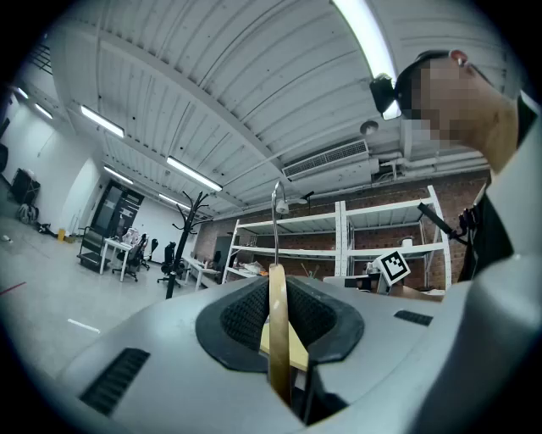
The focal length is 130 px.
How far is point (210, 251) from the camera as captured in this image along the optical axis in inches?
171.34

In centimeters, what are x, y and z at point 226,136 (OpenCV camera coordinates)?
(-72.4, -125.2, 177.5)

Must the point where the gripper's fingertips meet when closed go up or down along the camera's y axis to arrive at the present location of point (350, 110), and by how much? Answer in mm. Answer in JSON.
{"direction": "up", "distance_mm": 1277}

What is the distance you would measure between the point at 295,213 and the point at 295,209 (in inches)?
3.35

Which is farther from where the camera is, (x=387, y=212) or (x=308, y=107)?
(x=308, y=107)

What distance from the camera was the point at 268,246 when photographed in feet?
8.824

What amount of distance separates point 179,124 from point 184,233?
1.893 meters

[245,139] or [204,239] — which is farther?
[204,239]

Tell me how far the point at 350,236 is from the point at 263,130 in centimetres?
193.3

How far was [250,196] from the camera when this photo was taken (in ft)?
11.522

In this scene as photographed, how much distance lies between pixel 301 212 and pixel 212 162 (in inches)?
82.63

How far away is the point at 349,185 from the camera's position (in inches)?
73.26

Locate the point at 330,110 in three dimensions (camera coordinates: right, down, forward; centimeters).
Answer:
(68.9, -123.7, 118.7)

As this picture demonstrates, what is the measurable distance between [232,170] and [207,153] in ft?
1.999

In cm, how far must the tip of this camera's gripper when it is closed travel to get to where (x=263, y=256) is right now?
267.8

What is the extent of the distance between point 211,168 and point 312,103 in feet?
7.617

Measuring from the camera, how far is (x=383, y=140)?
128.7 cm

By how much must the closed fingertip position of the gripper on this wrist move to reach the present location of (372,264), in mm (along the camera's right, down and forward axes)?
(250, 75, 160)

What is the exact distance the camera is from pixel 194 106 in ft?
4.243

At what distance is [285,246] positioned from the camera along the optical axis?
94.62 inches

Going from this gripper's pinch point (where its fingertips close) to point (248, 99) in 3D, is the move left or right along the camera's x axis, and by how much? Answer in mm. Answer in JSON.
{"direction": "left", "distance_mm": 296}

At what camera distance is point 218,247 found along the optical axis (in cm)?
329.1

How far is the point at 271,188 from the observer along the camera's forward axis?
2.985 metres

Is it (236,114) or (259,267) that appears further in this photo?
(259,267)

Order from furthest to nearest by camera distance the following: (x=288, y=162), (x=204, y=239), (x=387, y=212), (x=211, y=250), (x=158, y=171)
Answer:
(x=204, y=239)
(x=211, y=250)
(x=158, y=171)
(x=288, y=162)
(x=387, y=212)

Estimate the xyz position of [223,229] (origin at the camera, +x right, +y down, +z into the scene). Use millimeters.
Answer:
(-1691, 496, 4303)

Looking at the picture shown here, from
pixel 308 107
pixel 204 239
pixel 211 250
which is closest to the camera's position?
pixel 308 107
